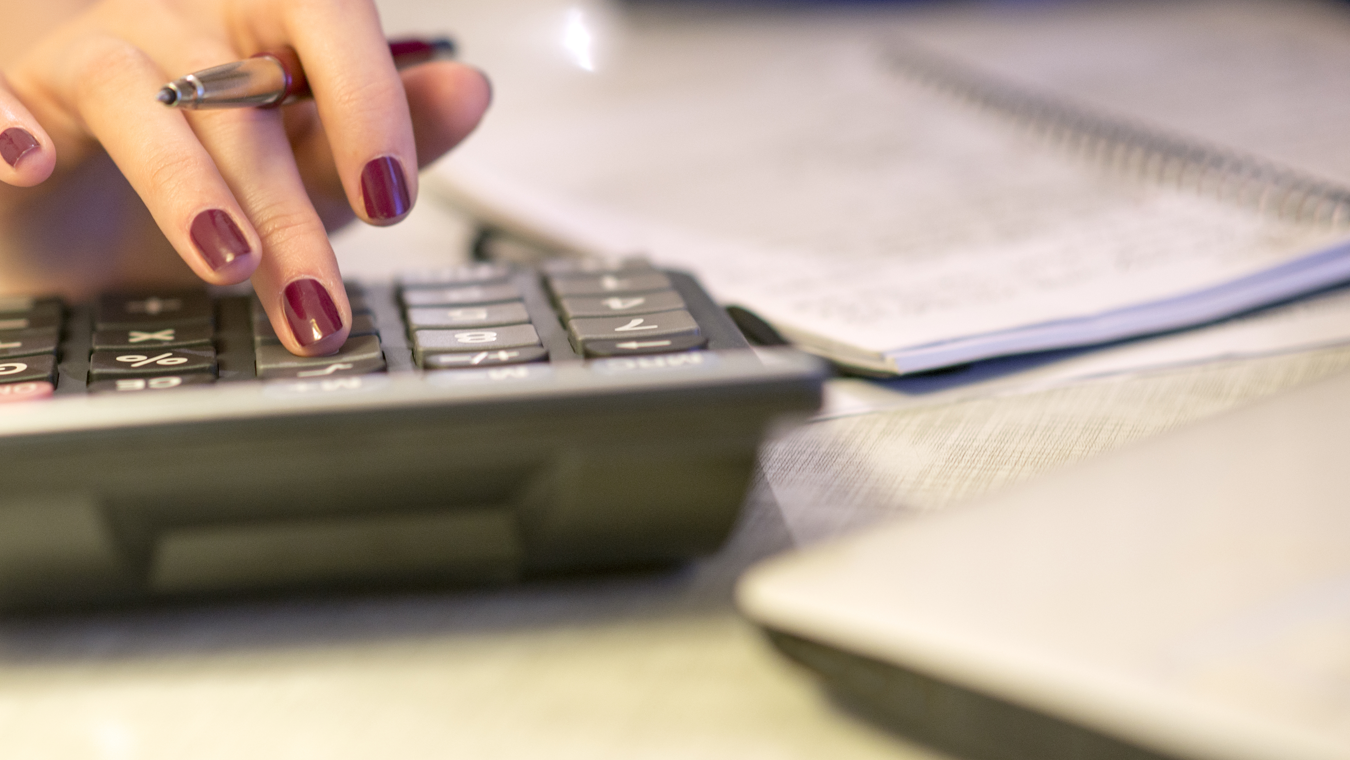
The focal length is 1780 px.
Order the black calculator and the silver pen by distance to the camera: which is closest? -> the black calculator
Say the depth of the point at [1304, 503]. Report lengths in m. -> 0.261 m
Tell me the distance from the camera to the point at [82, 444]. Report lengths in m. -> 0.253 m
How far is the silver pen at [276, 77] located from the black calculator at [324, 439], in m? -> 0.099 m
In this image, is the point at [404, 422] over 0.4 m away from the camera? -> no
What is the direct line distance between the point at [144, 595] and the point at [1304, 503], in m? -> 0.173 m
